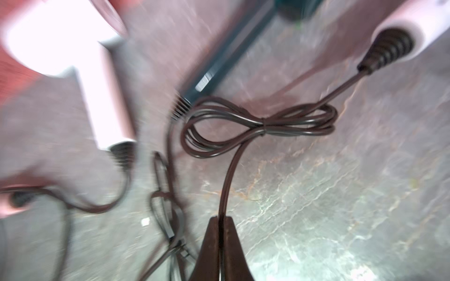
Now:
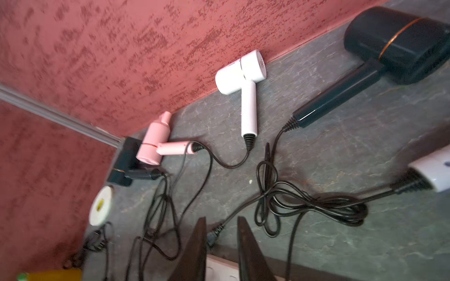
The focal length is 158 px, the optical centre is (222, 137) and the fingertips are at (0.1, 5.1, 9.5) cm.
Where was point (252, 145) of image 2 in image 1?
[131, 159]
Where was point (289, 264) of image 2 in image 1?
out of view
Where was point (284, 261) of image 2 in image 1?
out of view
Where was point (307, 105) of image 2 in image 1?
[197, 71]
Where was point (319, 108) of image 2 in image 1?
[214, 71]
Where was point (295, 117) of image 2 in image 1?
[185, 93]
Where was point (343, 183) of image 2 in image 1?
[267, 177]
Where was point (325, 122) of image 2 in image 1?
[225, 93]
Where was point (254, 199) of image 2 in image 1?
[162, 256]
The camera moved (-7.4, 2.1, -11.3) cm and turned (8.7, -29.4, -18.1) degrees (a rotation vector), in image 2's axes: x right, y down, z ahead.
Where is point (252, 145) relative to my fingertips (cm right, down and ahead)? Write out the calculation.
Match in image 1: (131, 159)
Lens distortion: small
Without the rotation = (131, 159) rotated by (-8.7, 29.4, 18.1) degrees = (213, 165)
Parallax in x = 213 − 252 = -39 px
Pixels from centre = 213 − 222 = -9 px
Depth = (focal length × move right − pixels from centre × move ahead) / parallax = (158 × (-7.4) − (-9) × (-11.3)) / (-39) = (-1169.2 − 101.7) / (-39) = -1270.9 / (-39) = 32.6 cm
Right of the camera ≈ 6.2 cm
Down from the camera ≈ 1.5 cm
From the fingertips = (right, down, depth) − fingertips = (6.2, 1.5, 32.6) − (0.1, 5.1, 9.5) = (6.1, -3.6, 23.1) cm
If I closed now, would that point be between the fingertips? no
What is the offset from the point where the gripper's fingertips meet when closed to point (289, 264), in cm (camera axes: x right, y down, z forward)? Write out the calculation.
Match in image 1: out of view, so can't triangulate
Depth ≈ 21.9 cm
Right of the camera ≈ 9.3 cm
Down from the camera ≈ 16.5 cm
From the fingertips = (right, down, depth) − fingertips = (9.3, 16.5, 21.9) − (0.1, 5.1, 9.5) = (9.2, 11.4, 12.4) cm
If I closed now, would that point be between the fingertips? no
